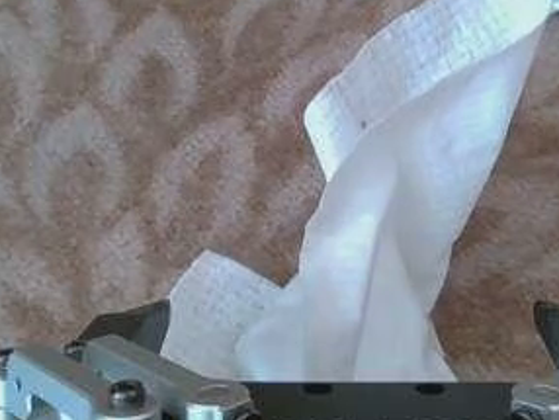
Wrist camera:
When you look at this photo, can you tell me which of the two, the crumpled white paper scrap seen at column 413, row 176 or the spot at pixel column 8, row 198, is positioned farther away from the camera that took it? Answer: The spot at pixel column 8, row 198.
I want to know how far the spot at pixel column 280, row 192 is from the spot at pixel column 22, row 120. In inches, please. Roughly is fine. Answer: Roughly 4 in.
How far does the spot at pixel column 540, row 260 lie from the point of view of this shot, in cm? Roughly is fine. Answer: Roughly 25 cm.
